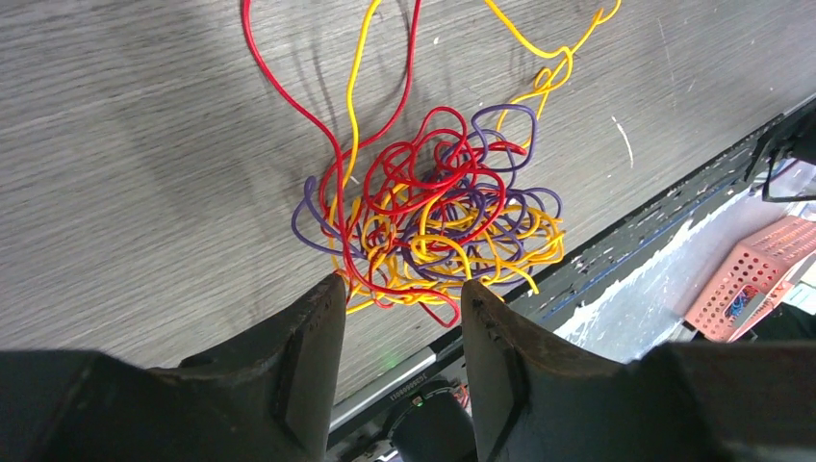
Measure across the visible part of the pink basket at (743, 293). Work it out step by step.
Actual size ≈ 12.2 cm
Edge pixels: (728, 256), (782, 296)
Apparent size = √((782 − 728)² + (296 − 256)²) = 67 px
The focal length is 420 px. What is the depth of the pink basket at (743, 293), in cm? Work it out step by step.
Depth = focal length × actual size ÷ apparent size = 420 × 12.2 ÷ 67 = 76.5 cm
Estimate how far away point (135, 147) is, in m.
0.135
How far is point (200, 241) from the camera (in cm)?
16.6
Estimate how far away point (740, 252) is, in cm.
72.5
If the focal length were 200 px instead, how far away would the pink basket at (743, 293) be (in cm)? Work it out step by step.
Depth = focal length × actual size ÷ apparent size = 200 × 12.2 ÷ 67 = 36.4 cm
